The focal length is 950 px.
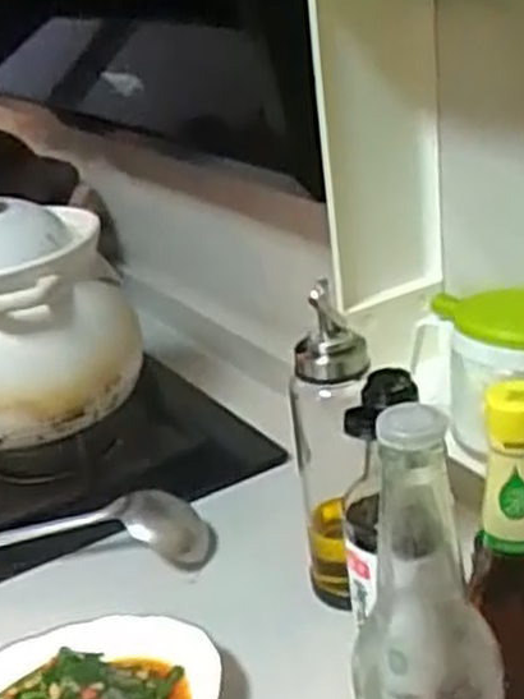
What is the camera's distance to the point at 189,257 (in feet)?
4.45

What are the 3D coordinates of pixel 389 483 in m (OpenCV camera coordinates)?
(0.055, 0.058, 0.402)

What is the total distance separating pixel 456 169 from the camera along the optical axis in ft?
2.27

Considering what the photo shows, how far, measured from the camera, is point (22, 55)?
1.46m

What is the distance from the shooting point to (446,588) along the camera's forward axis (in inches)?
16.93

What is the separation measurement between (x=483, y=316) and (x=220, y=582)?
14.46 inches

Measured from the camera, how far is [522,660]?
466 millimetres

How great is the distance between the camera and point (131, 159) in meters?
1.15

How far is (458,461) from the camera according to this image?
2.104ft

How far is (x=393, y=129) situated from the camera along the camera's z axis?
77.6 cm

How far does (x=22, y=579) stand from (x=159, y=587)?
11.6 centimetres

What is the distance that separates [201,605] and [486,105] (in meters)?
0.47

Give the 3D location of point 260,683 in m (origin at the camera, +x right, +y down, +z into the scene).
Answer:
(-0.001, 0.290, 0.802)

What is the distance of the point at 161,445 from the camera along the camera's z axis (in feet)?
3.13

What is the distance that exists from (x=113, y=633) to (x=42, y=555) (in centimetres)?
15.3

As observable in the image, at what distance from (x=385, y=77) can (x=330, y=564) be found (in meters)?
0.36

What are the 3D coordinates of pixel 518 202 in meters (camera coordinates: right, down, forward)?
(0.178, -0.100, 0.664)

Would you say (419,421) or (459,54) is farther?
(459,54)

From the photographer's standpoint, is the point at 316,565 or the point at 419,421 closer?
the point at 419,421

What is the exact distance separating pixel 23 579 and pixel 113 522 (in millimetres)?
92
